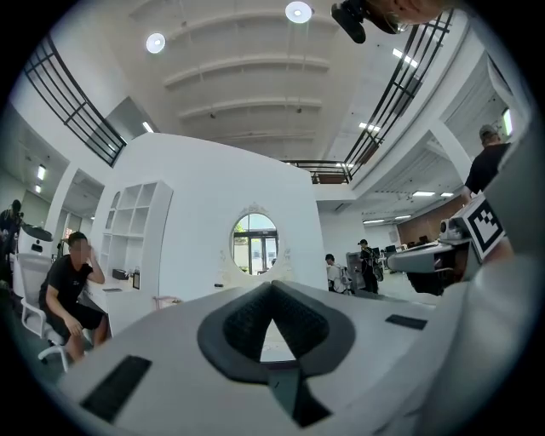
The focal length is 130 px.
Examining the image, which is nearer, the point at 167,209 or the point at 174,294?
the point at 174,294

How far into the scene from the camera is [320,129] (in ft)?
15.04

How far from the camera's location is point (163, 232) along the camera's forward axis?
3.882ft

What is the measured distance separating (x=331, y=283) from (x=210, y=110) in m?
6.48

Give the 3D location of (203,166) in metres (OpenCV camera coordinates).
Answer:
(-0.885, -0.640, 1.480)

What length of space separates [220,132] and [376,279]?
7543 millimetres

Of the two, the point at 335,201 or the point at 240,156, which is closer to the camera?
the point at 240,156

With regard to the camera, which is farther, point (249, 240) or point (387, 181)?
point (387, 181)

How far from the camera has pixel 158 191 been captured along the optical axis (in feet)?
3.67

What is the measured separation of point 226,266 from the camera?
104.7cm

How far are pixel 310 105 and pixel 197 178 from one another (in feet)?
15.96

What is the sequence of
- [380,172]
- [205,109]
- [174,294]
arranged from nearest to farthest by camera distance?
[174,294] → [380,172] → [205,109]

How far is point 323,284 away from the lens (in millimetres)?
1025

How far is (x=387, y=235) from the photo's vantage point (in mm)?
4489

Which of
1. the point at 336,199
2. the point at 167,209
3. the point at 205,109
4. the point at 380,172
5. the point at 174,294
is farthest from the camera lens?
the point at 205,109

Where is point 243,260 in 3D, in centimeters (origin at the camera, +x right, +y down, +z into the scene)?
(-25.9, 39.8, 110.8)

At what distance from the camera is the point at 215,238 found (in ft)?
3.80

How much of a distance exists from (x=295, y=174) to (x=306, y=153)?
5.30 meters

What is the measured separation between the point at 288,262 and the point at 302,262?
138 millimetres

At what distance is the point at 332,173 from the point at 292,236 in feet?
10.41

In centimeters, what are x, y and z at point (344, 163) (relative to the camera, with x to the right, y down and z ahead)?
(222.2, -160.4, 347.9)

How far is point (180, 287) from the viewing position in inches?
39.40

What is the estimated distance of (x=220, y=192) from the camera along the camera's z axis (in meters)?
1.33
